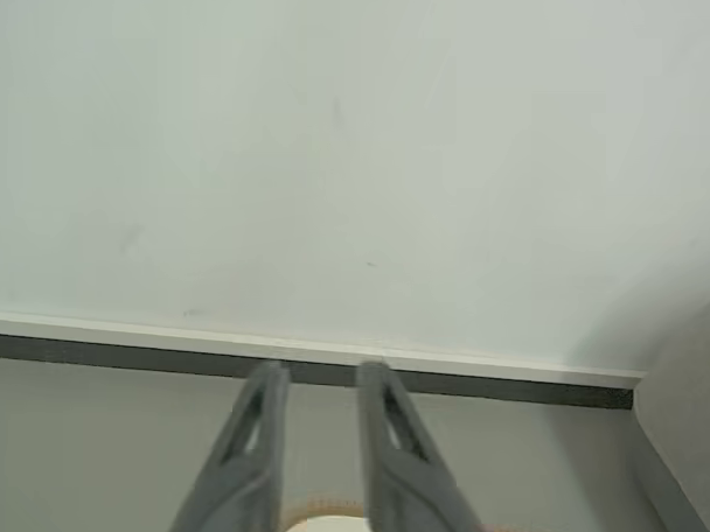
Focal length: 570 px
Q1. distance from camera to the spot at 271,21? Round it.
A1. Looks like 55cm.

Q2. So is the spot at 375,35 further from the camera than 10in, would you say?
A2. yes

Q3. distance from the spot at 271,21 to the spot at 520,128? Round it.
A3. I get 28cm.

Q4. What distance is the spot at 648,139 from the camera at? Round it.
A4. Depth: 66cm.

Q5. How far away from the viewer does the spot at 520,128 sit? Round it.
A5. Maybe 63cm.

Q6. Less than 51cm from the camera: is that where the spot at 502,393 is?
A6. no

